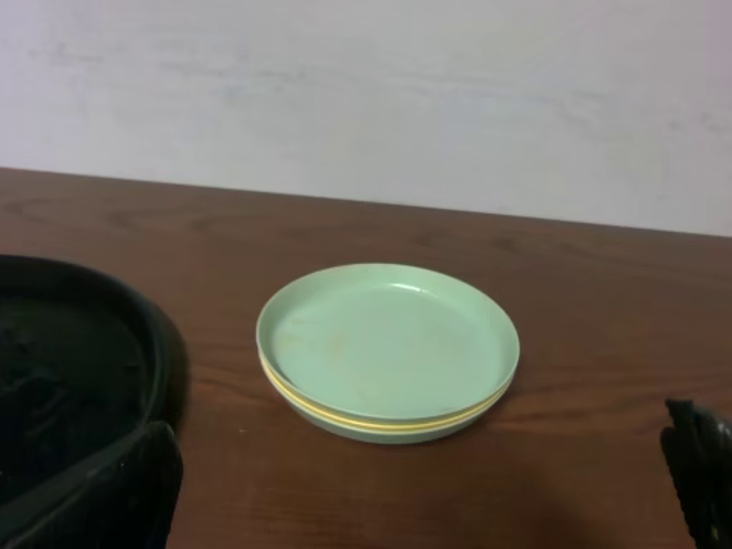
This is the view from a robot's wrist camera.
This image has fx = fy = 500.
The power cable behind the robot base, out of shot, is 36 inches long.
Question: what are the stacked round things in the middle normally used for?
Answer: serving or eating food

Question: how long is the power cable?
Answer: 36 inches

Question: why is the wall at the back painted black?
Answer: It isn't black, the wall is a pale whitish colour.

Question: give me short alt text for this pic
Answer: Stacked pastel plates on a brown wooden surface

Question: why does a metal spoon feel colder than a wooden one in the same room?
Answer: Metal conducts heat away from your hand faster than wood does.

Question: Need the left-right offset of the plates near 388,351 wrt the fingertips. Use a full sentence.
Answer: The horizontal offset in the image from the tool tip to the plates near 388,351 is 17 mm to the left.

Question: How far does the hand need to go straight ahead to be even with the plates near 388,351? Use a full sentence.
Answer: The remaining forward travel before the fingers are even with the plates near 388,351 is 236 mm.

